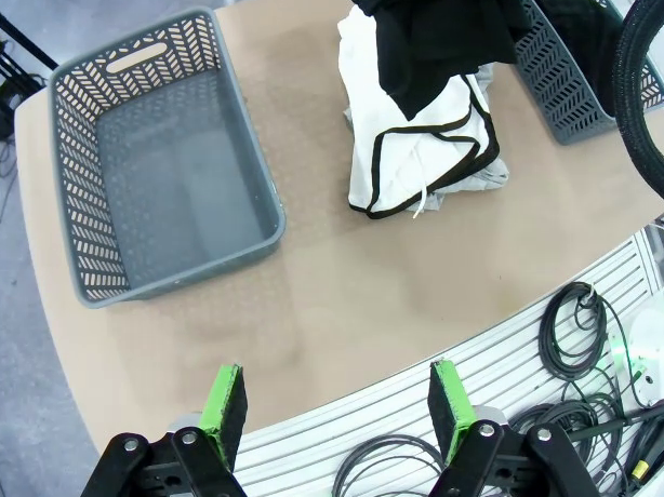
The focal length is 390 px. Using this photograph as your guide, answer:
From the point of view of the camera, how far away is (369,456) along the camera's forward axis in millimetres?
577

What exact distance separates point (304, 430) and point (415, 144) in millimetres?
461

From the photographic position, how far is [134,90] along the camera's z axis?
467 mm

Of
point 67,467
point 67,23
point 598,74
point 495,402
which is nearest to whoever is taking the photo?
point 598,74

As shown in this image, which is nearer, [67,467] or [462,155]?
[462,155]

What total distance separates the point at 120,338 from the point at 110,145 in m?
0.265

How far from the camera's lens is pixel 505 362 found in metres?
0.622

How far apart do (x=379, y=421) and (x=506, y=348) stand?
25.6 cm

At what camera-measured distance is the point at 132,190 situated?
465 mm

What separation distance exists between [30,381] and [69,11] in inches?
72.38

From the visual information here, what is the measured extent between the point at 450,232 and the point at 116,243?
17.12 inches

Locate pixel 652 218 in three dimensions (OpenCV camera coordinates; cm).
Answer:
(58.2, -5.5, 53.5)

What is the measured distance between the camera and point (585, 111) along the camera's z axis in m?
0.442

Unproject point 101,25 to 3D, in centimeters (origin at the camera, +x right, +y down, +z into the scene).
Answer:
(-112.8, -110.0, 145.0)

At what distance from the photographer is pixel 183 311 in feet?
1.488

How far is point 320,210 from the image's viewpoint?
0.486 m

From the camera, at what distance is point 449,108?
1.508 ft

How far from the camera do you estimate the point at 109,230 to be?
0.439 m

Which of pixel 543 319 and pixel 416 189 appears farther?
pixel 543 319

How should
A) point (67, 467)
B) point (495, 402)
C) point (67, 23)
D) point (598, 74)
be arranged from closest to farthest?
1. point (598, 74)
2. point (495, 402)
3. point (67, 467)
4. point (67, 23)

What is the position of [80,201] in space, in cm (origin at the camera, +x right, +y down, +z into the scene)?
(-28.5, -5.4, 37.7)

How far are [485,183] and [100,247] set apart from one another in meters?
0.485
